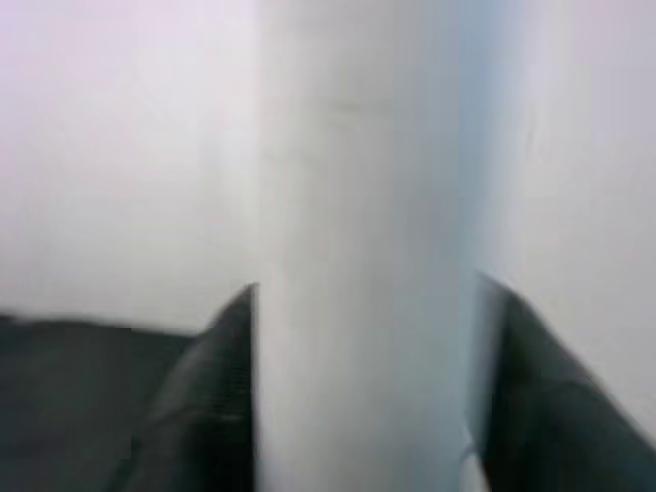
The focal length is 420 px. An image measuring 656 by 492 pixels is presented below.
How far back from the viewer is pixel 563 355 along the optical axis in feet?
0.26

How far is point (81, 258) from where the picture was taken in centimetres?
80.5

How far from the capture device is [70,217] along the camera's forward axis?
2.601 ft

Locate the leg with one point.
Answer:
(364,256)

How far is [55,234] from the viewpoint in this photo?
0.80 meters

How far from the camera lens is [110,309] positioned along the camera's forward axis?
0.82 m

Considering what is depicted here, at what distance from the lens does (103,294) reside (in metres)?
0.81

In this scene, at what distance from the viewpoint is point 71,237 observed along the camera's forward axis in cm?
79.9

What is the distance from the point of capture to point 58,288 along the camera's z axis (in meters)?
0.82
